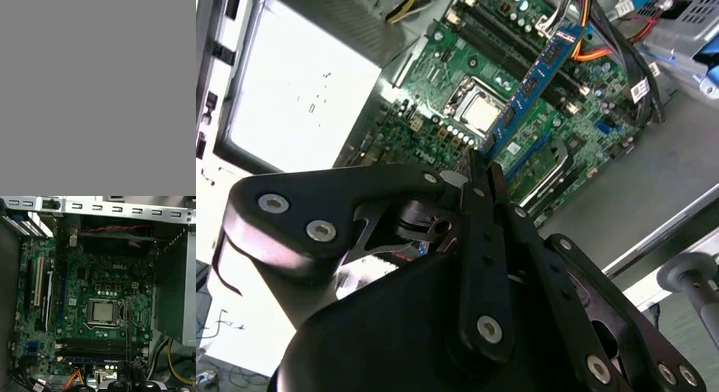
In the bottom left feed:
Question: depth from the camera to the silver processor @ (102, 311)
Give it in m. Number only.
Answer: 0.37

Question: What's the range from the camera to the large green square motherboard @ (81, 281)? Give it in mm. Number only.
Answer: 383

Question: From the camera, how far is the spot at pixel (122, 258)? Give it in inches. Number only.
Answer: 15

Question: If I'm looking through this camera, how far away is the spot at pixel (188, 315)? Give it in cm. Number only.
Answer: 23

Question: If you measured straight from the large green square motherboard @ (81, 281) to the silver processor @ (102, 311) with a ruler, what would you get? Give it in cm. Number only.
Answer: 7

